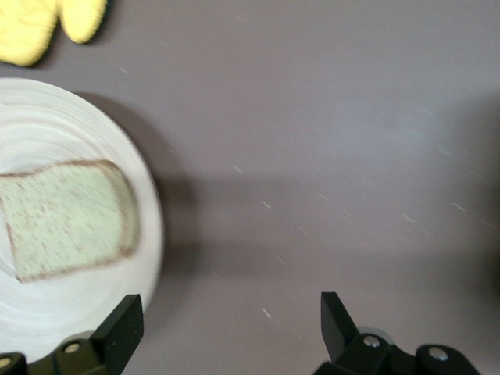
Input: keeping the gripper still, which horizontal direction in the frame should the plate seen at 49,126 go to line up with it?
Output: Right
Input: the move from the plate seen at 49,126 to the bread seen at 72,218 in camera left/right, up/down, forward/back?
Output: 4.2 cm to the right, 9.1 cm down, 3.0 cm back
